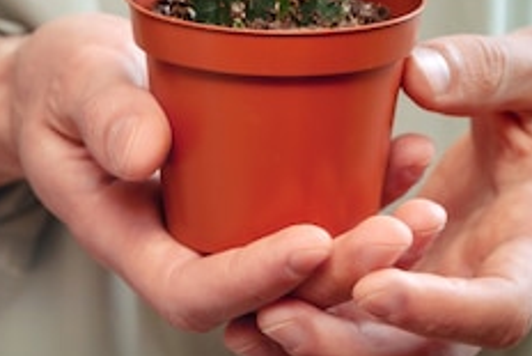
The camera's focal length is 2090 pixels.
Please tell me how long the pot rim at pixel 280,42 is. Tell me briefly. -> It measures roughly 8.1 cm.
